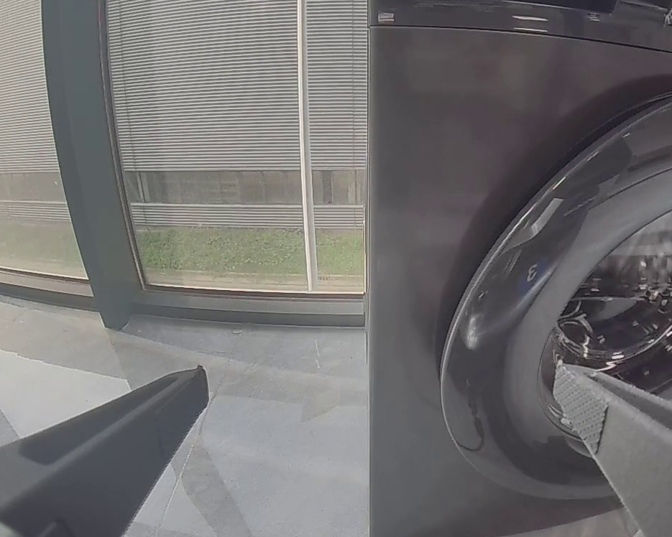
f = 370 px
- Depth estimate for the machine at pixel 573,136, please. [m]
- Roughly 0.214 metres.
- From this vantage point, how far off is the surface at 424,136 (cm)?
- Depth: 22.5 centimetres.
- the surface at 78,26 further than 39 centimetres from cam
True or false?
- True
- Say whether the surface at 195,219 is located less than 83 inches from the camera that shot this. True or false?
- True
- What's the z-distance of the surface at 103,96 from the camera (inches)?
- It's 32.7 inches away.
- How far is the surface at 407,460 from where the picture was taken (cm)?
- It's about 39.9 centimetres away.
